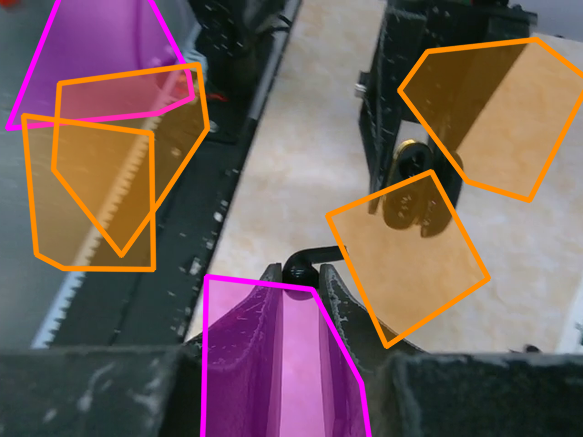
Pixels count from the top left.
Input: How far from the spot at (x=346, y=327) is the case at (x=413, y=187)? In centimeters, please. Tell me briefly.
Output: roughly 15.6 centimeters
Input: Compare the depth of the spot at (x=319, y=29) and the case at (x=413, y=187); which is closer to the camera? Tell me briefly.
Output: The case at (x=413, y=187), I think.
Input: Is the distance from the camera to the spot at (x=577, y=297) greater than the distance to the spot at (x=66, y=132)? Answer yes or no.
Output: No.
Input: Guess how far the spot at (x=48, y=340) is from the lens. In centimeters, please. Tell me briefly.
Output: 37.9 centimeters.
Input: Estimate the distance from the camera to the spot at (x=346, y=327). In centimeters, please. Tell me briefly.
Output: Maybe 8.8 centimeters.
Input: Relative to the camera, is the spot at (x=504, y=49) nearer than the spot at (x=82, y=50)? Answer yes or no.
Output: Yes.
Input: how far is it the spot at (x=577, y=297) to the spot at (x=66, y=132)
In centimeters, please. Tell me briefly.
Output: 62.2 centimeters
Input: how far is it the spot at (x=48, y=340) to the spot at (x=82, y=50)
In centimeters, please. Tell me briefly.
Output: roughly 39.0 centimeters
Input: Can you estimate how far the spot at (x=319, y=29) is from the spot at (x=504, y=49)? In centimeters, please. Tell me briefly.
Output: roughly 45.5 centimeters
